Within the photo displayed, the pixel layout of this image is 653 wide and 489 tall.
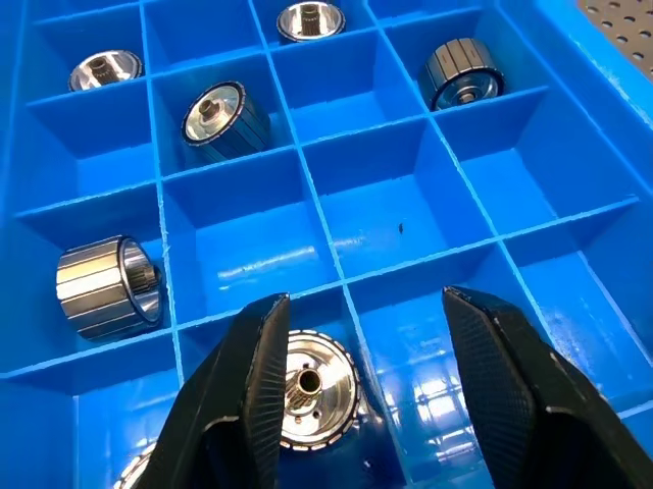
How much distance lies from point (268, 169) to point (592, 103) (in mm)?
118

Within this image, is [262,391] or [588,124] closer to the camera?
[262,391]

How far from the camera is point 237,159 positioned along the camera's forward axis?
0.472 ft

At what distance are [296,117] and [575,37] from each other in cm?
11.9

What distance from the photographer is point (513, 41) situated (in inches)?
6.55

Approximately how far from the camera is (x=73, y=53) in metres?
0.197

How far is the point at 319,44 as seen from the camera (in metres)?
0.174

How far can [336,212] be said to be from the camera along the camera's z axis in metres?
0.172

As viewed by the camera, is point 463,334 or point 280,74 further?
point 280,74

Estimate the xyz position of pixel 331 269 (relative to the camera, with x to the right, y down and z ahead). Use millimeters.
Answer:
(1, 7, 137)

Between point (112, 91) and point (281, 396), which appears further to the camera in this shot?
point (112, 91)

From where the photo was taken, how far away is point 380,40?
177mm

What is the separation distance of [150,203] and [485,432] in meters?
0.130

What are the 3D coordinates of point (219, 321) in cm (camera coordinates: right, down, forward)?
(-3.2, 2.2, 11.9)

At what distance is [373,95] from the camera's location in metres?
0.201

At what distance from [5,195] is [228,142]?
0.259 ft

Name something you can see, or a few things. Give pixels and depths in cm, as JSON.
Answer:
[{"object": "roller", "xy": [306, 388], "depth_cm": 11.8}]

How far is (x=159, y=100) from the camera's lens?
16.9 cm
